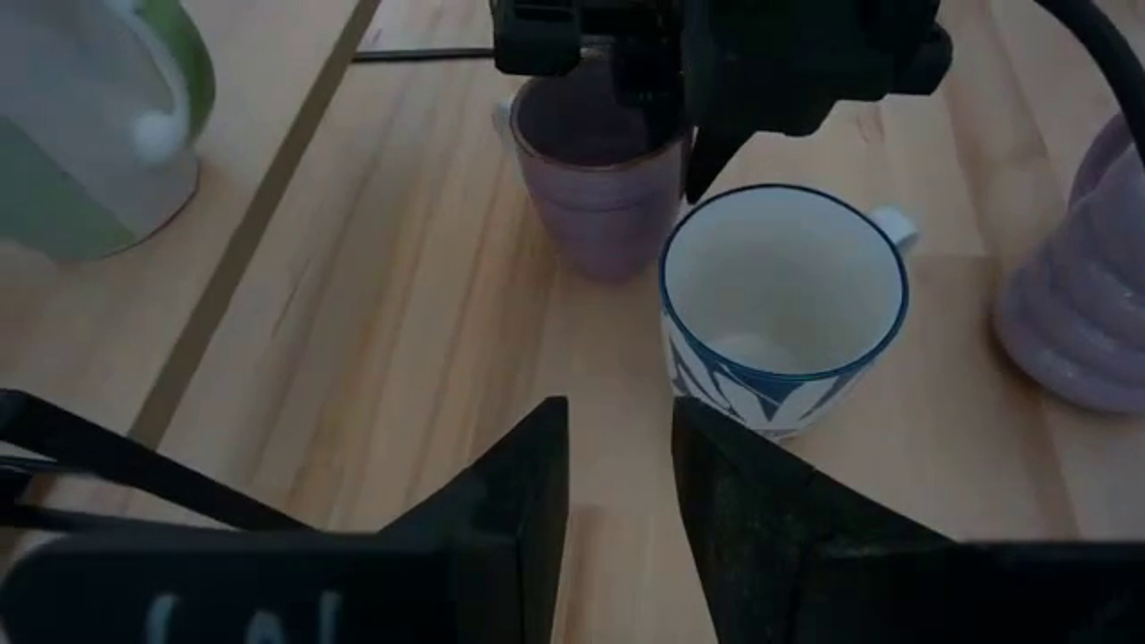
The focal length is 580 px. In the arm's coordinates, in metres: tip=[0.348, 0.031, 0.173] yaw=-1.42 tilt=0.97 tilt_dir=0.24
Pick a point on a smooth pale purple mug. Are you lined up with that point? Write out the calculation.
Smooth pale purple mug: pixel (600, 188)
Where the gripper would land, going straight down: (649, 602)
Error right in the picture: about -0.010 m
Error up in the picture: about 0.148 m
Picture right, in the arm's axes = (cos(yaw), sin(yaw)) = (cos(-1.42), sin(-1.42)) = (0.150, -0.989)
Picture up, in the arm's axes = (-sin(yaw), cos(yaw)) = (0.989, 0.150)
Move = error right * picture right + error up * picture up = -0.010 * (0.150, -0.989) + 0.148 * (0.989, 0.150) = (0.145, 0.032) m
New position = tip + move = (0.348, 0.031) + (0.145, 0.032) = (0.493, 0.063) m
Length of the move = sqrt(0.145^2 + 0.032^2) = 0.148 m
Lined up (within 0.02 m)? 0.148 >= 0.02, so no
